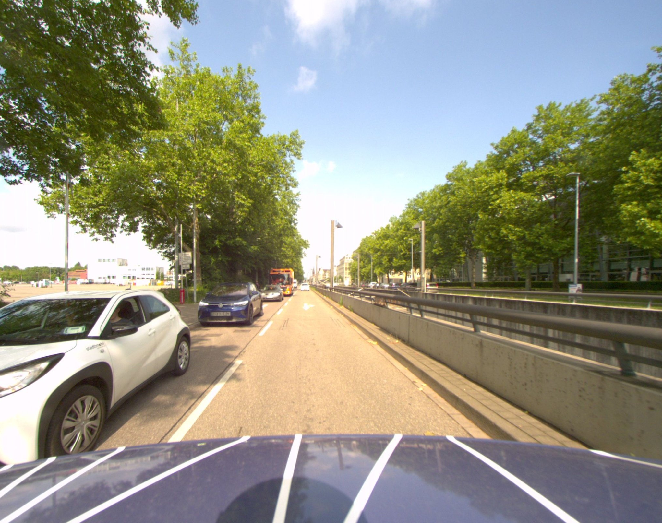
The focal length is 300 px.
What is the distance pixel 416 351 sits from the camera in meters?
5.95

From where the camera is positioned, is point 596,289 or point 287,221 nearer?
point 596,289

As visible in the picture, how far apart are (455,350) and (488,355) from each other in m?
0.79

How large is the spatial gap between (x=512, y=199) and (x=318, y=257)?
106ft

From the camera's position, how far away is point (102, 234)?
73.0ft

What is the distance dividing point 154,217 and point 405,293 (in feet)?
78.4

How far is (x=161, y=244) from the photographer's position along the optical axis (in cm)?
2943

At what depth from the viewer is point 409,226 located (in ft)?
195

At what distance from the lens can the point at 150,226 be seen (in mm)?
24664

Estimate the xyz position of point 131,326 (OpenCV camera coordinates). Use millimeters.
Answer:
(-2691, 859, 3625)

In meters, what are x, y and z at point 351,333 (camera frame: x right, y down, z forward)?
(0.58, 2.31, 9.39)

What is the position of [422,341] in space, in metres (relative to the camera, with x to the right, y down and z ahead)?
(1.69, 1.54, 5.73)

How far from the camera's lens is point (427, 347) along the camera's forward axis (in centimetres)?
547

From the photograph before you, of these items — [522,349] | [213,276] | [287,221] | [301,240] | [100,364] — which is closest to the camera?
[100,364]

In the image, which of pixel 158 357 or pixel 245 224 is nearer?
pixel 158 357

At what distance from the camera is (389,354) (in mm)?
6159

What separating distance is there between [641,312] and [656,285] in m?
21.2

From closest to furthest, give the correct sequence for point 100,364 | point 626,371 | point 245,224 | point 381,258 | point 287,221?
point 626,371 < point 100,364 < point 245,224 < point 287,221 < point 381,258

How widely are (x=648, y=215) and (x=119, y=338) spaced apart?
23.3 metres

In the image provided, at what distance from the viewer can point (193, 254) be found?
75.5ft

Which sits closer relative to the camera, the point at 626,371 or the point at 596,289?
the point at 626,371

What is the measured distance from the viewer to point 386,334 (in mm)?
8034

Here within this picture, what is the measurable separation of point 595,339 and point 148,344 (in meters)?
13.7
